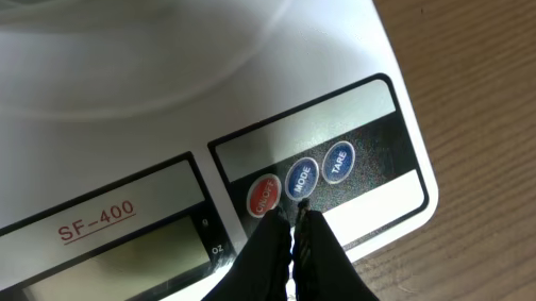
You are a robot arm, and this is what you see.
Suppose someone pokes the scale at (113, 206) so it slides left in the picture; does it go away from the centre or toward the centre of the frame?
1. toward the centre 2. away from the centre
2. away from the centre
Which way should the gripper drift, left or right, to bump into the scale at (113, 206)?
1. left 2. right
1. left
